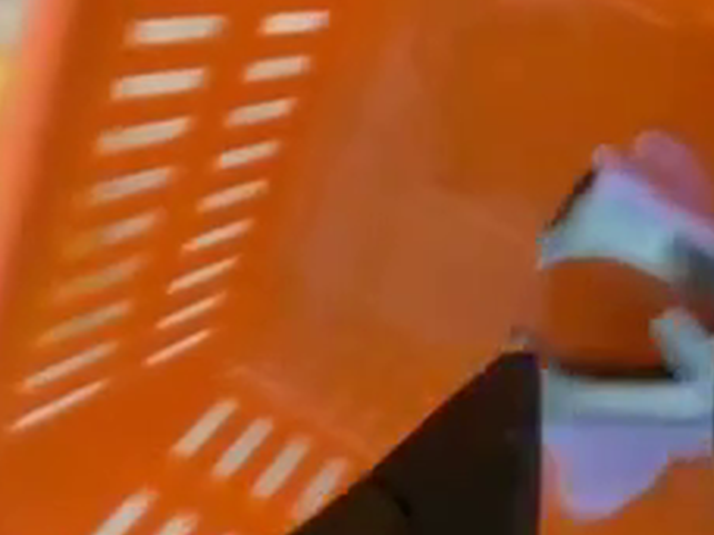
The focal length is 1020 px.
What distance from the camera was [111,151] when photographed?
0.129 metres

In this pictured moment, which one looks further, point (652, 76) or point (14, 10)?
point (14, 10)

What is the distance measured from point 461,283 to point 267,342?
3.6cm

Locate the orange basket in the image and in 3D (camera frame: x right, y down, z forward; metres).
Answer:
[305,82], at (-0.007, -0.028, 0.157)

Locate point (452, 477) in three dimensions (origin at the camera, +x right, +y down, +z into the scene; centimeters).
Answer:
(0.7, 1.5, 7.4)

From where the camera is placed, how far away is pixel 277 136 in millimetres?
159

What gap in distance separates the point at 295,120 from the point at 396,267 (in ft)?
0.097

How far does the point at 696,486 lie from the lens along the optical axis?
6.28 inches

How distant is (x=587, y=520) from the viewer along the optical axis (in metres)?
0.162

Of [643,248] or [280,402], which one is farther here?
[280,402]

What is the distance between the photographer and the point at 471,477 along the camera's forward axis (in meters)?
0.074

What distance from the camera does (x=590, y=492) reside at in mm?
144

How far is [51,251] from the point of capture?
5.12 inches

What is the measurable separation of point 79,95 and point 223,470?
0.070 m

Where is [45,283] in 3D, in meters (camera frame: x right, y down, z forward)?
(-0.037, 0.002, 0.132)

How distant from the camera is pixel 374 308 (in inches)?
6.82

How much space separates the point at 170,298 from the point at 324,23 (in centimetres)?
4.7

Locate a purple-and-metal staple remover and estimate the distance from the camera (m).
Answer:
(621, 398), 0.135 m

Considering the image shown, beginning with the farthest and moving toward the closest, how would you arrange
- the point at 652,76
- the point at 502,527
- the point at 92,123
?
1. the point at 652,76
2. the point at 92,123
3. the point at 502,527
